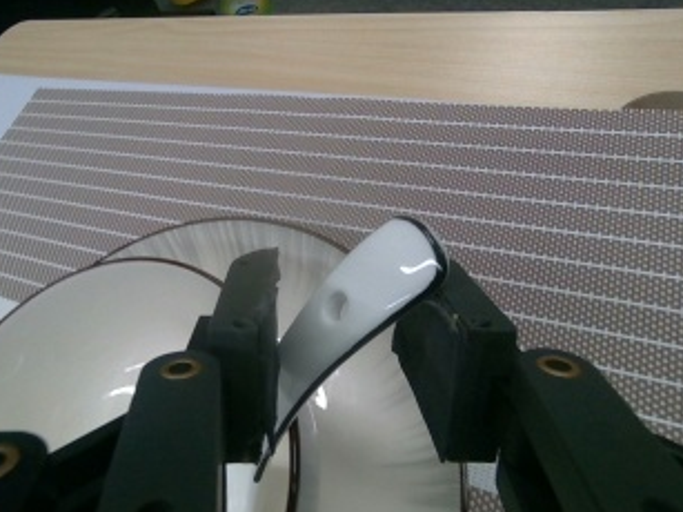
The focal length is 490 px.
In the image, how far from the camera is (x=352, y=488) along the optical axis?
0.16 metres

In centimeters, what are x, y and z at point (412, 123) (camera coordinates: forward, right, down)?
(24.2, 3.4, -6.5)

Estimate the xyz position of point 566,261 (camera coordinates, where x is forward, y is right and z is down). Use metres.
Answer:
(0.191, 0.084, 0.002)

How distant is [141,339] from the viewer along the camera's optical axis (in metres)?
0.16

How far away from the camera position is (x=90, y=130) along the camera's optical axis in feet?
0.97

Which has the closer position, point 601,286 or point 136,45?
point 601,286

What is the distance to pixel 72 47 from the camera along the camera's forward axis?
1.291 ft

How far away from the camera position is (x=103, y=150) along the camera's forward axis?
284mm

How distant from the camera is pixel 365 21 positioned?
1.068 feet

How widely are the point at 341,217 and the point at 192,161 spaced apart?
0.320 ft

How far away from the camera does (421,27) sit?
31.1cm

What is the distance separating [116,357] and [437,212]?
0.461 feet

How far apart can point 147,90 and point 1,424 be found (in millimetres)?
230

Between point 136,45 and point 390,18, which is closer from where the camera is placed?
point 390,18

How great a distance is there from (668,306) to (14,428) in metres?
0.22

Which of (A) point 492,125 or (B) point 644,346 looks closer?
(B) point 644,346

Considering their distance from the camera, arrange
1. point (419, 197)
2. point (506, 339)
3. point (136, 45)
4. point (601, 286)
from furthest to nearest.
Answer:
point (136, 45), point (419, 197), point (601, 286), point (506, 339)

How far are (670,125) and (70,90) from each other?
1.156ft

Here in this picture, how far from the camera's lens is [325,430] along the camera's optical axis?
0.574 ft

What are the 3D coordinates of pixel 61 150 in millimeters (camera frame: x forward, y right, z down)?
(293, -180, -68)

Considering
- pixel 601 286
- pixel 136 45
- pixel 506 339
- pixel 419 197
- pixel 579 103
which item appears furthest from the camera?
pixel 136 45

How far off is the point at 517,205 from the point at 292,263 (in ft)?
0.32

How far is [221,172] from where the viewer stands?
25.2cm
